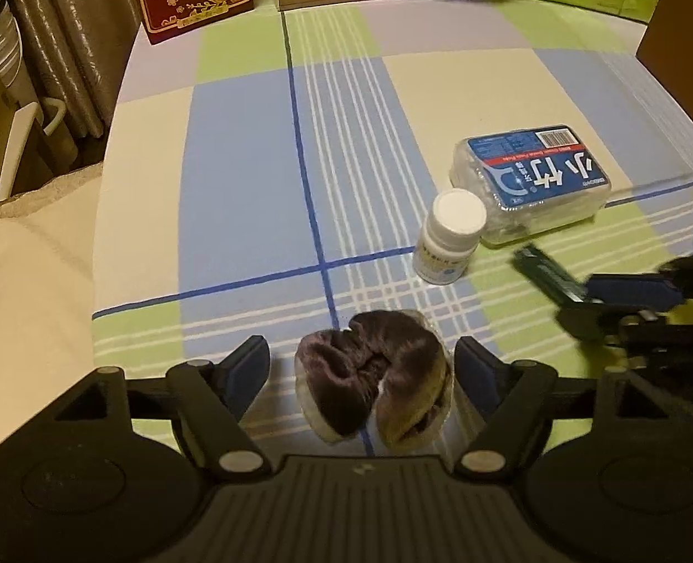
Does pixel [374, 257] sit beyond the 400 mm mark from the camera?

no

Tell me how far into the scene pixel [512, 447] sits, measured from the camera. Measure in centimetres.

Estimated at 6.5 cm.

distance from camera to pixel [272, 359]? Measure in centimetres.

Looks like 18.6 cm.

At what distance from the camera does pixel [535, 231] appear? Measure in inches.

8.2 in from the camera.

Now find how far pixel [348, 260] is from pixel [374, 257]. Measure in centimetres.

Estimated: 1.3 cm.

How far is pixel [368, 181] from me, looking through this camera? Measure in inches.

I'd say 9.1 in.

